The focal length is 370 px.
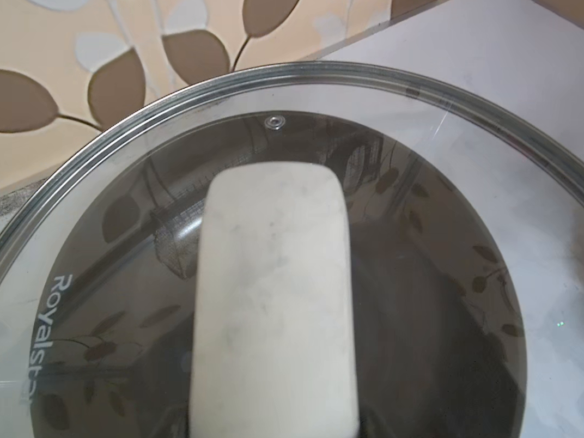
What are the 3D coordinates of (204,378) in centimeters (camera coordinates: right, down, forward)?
(-2.0, 3.4, 8.1)

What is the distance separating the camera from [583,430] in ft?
0.902

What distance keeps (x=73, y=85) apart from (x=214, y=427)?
42.5 centimetres

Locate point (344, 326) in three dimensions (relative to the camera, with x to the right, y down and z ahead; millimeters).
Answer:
(12, 24, 87)

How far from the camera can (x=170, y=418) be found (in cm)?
8.6

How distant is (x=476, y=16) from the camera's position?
539 mm

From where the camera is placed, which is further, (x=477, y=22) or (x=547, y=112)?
(x=477, y=22)

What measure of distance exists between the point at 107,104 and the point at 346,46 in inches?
13.09

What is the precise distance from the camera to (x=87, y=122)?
0.425 metres

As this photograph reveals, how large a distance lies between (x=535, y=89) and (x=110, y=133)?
48.0 centimetres

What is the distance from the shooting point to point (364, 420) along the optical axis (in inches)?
3.40

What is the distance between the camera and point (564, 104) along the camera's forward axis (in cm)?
44.2

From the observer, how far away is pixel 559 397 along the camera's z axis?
0.938 ft

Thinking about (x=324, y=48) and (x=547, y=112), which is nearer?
(x=547, y=112)

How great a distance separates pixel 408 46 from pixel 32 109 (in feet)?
1.546

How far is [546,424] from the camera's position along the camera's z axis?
277 millimetres

